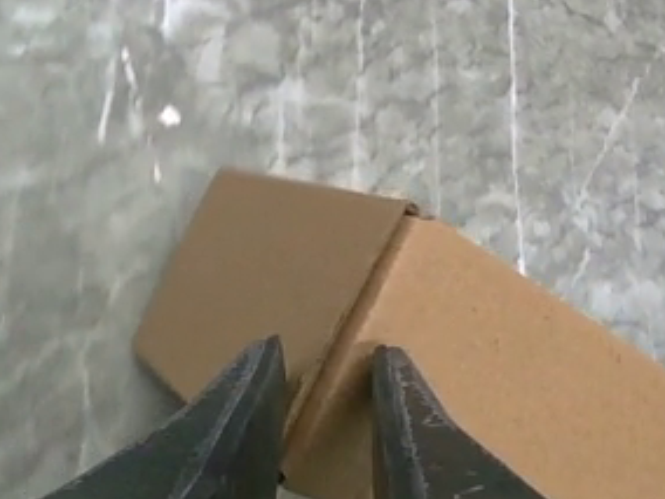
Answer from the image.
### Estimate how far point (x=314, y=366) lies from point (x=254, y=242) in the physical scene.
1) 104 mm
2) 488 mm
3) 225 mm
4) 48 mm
4) 48 mm

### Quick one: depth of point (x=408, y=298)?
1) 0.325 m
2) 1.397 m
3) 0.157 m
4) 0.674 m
3) 0.157 m

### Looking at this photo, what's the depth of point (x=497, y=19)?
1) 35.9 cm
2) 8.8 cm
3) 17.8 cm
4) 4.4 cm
1) 35.9 cm

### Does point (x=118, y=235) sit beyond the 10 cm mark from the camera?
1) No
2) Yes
2) Yes

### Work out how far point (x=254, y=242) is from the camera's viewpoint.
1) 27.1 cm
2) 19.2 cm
2) 19.2 cm

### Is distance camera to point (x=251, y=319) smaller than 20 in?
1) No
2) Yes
2) Yes

